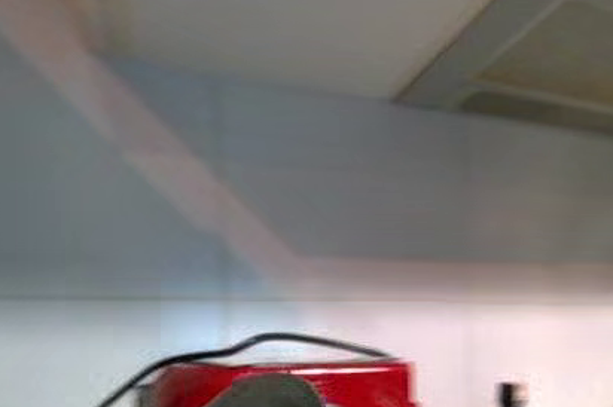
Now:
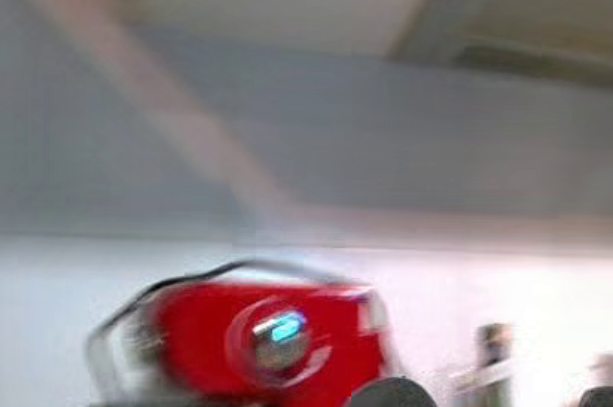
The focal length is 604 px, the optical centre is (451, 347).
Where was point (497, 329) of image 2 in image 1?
[515, 388]
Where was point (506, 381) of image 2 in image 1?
out of view
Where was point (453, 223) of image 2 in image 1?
[456, 273]
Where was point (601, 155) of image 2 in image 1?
[598, 201]
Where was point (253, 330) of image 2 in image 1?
out of view
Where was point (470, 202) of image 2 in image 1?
[473, 251]
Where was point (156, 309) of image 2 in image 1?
[174, 400]
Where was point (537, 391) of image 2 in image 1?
out of view
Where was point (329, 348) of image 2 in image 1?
out of view
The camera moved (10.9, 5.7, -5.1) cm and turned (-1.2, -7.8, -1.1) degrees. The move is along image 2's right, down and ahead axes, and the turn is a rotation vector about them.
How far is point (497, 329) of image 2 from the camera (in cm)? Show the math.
In image 1: (515, 388)
Lens distortion: small
With the camera's turn undone = (515, 388) rotated by (1.2, 7.8, 1.1) degrees = (599, 378)
Disparity in x = 599 - 497 = 102 px
Pixels from centre = 599 - 451 = 148 px
Depth = (focal length * move right - pixels from centre * move ahead) / disparity = (604 * 10.9 - 148 * (-5.1)) / 102 = (6583.6 - (-754.8)) / 102 = 7338.4 / 102 = 71.9 cm
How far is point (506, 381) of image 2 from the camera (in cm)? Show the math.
In image 1: out of view, so can't triangulate
Estimated depth ≈ 71.8 cm
